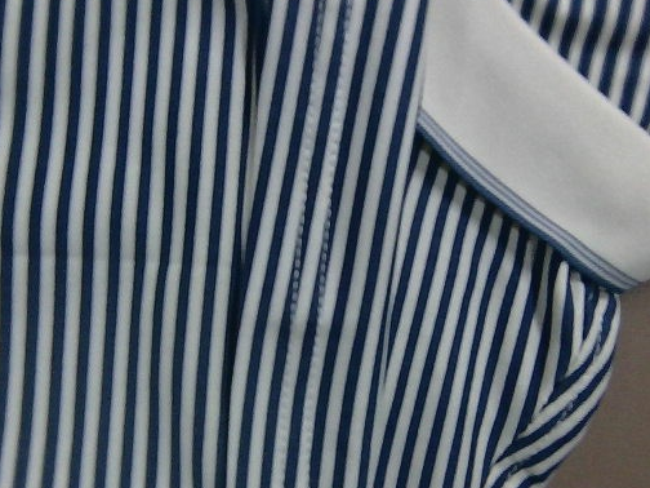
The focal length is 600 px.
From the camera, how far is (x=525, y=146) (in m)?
0.16

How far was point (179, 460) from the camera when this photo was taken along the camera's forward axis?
15.1cm

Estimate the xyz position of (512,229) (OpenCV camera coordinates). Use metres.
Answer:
(0.052, -0.004, 0.167)

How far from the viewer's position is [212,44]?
0.505 ft

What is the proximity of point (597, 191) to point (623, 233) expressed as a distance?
13 mm

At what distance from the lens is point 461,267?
16.5 cm

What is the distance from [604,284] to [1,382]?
0.524ft

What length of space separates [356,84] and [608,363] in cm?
10.1

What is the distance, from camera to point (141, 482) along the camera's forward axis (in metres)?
0.15

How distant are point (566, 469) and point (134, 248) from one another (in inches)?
5.35

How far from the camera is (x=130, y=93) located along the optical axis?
0.15 m

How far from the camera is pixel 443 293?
164mm

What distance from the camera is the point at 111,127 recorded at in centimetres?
15.0

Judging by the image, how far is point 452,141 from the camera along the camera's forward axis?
16.1 cm

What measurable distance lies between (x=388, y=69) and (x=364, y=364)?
7.5 cm

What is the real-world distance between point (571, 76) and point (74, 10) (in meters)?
0.13

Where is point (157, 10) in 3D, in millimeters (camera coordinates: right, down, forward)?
(-42, -59, 152)

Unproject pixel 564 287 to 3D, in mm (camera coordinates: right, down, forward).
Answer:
(64, 12, 162)
